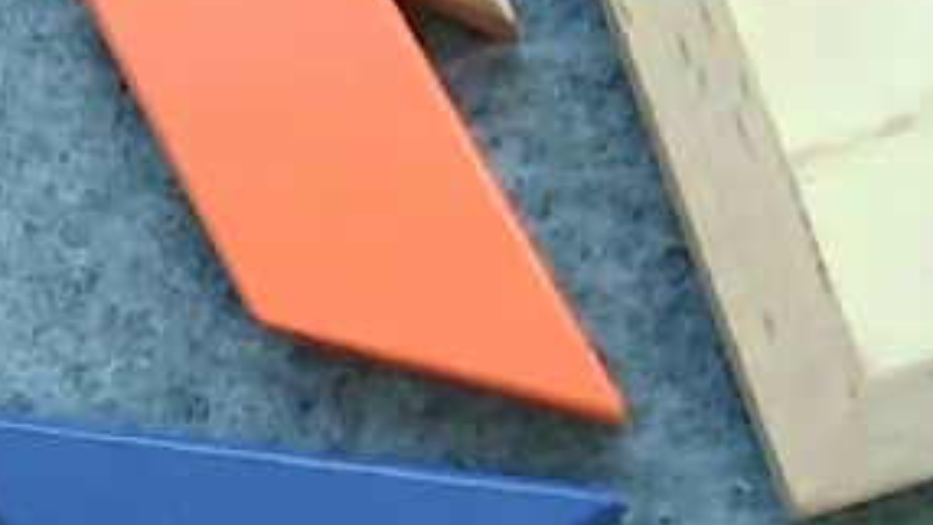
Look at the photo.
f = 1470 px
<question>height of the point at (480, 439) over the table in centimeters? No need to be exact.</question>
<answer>It's 0 centimeters up.</answer>
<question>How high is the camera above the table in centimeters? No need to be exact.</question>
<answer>The camera is at 14 centimeters.</answer>
